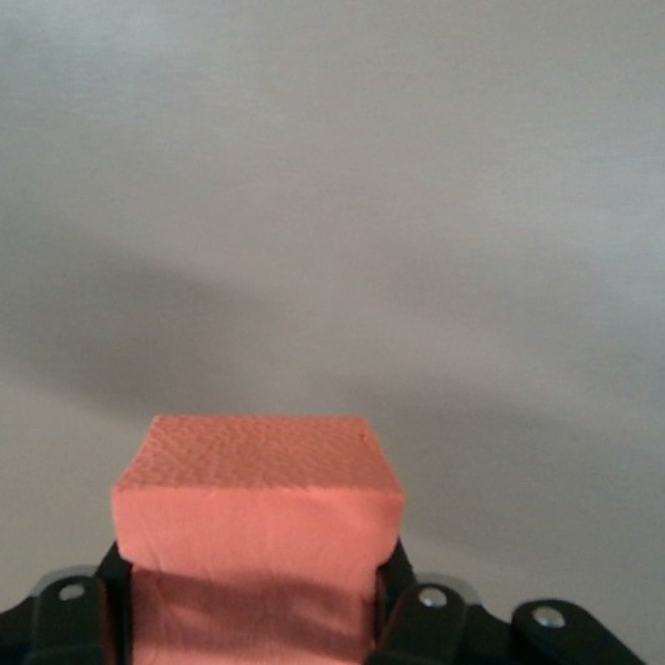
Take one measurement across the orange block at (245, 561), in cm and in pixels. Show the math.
Physical size: about 5.2 cm
Opposite edges: (133, 561), (382, 561)
Size in the image = 382 - 133 = 249 px
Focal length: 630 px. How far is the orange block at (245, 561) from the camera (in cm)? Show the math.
Depth = focal length * physical size / size in the image = 630 * 5.2 / 249 = 13.2 cm
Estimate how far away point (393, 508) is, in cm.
12.8
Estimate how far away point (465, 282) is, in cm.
27.4
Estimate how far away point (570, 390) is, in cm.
28.1
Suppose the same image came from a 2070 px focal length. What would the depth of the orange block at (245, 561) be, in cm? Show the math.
Depth = focal length * physical size / size in the image = 2070 * 5.2 / 249 = 43.2 cm
